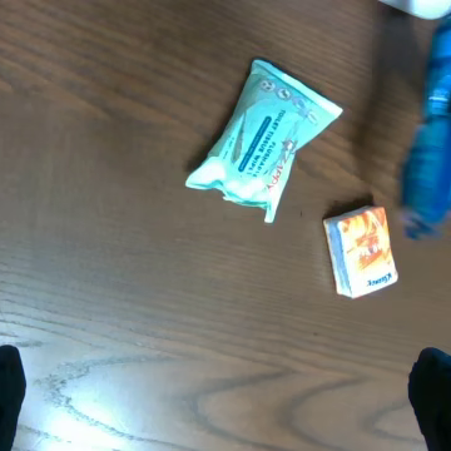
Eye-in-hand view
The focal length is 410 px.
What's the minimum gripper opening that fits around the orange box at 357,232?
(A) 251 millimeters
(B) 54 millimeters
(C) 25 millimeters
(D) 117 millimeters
(B) 54 millimeters
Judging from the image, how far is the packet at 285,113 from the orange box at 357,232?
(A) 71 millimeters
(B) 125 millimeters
(B) 125 millimeters
